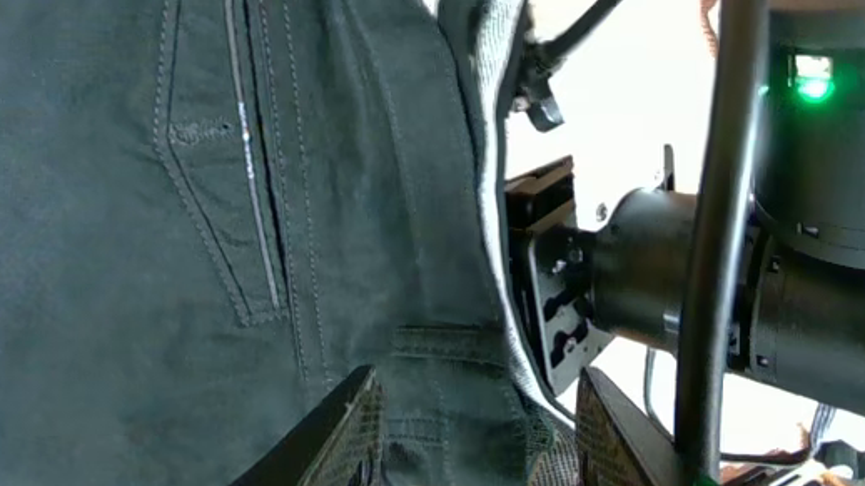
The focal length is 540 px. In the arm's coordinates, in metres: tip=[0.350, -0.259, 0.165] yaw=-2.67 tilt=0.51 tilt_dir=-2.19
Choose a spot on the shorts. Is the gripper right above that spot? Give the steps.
Shorts: at (116, 151)
Going straight down, the gripper lands at: (311, 199)
Error right in the picture ≈ -0.073 m
Error up in the picture ≈ 0.025 m
Picture right, in the arm's axes = (cos(yaw), sin(yaw)) = (cos(-2.67), sin(-2.67)) = (-0.891, -0.454)
Picture up, in the arm's axes = (-sin(yaw), cos(yaw)) = (0.454, -0.891)
Move = error right × picture right + error up × picture up = -0.073 × (-0.891, -0.454) + 0.025 × (0.454, -0.891) = (0.076, 0.011) m
Target = tip + move = (0.350, -0.259) + (0.076, 0.011) = (0.426, -0.248) m
Length of the move = √(0.076² + 0.011²) = 0.077 m
Lined up (within 0.02 m)? 0.077 ≥ 0.02, so no
